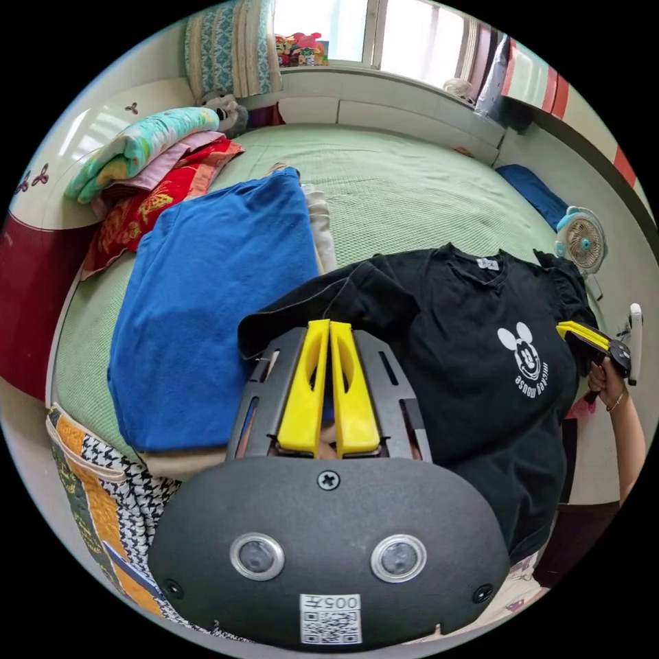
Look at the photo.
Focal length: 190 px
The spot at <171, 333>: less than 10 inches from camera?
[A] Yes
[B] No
A
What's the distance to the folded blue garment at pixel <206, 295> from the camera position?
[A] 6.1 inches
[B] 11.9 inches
A
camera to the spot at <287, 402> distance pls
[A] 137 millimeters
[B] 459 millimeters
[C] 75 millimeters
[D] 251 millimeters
C
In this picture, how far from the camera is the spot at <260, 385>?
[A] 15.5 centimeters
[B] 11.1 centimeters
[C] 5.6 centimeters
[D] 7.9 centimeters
D
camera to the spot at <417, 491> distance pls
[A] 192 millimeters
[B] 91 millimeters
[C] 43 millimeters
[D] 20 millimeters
C
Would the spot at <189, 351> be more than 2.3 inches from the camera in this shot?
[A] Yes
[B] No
A
